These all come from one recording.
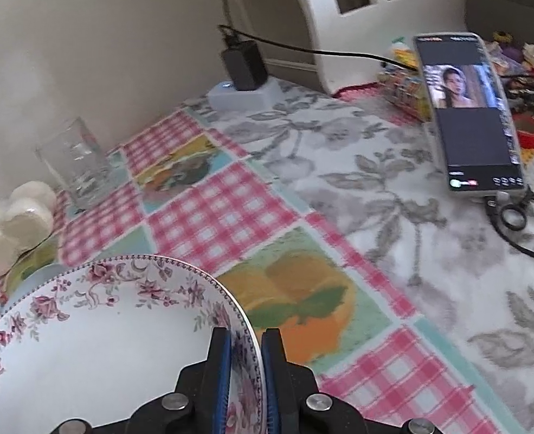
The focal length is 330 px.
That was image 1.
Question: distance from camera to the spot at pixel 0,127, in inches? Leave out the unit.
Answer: 18.4

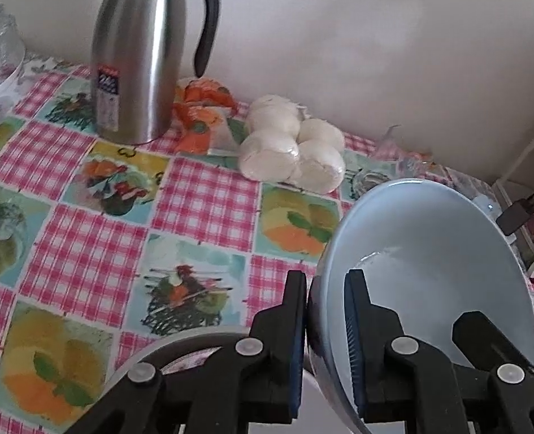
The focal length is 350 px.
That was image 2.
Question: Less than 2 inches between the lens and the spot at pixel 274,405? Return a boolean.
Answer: False

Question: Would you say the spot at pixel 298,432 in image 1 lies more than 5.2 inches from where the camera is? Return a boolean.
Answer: False

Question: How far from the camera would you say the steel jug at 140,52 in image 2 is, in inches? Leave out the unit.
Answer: 14.3

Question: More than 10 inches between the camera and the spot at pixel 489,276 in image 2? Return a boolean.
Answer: False

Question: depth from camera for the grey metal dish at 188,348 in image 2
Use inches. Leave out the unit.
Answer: 10.6

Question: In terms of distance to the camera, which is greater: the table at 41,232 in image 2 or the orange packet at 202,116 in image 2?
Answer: orange packet

